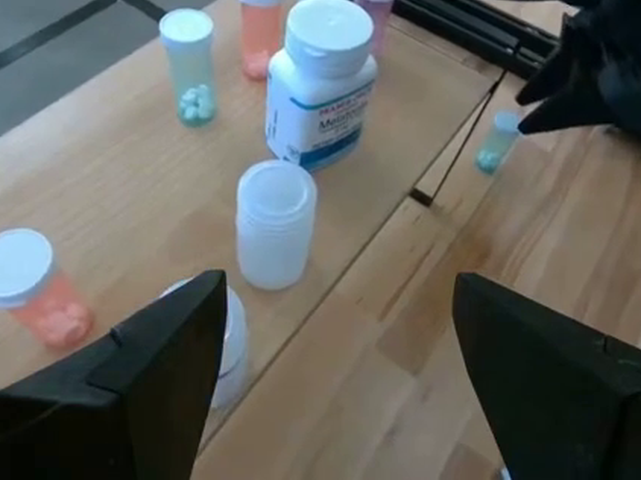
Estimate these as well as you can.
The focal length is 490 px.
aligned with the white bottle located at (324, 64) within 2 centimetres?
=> No
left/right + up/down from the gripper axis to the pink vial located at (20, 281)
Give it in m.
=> The gripper should go 0.107 metres left and 0.024 metres down.
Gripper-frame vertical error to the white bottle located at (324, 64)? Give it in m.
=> You'd move 0.042 metres up.
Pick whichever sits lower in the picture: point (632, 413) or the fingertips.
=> Point (632, 413) is lower in the picture.
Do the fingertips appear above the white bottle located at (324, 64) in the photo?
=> No.
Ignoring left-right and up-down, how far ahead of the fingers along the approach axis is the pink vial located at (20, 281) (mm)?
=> Roughly 50 millimetres.
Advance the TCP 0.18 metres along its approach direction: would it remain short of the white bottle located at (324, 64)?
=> No
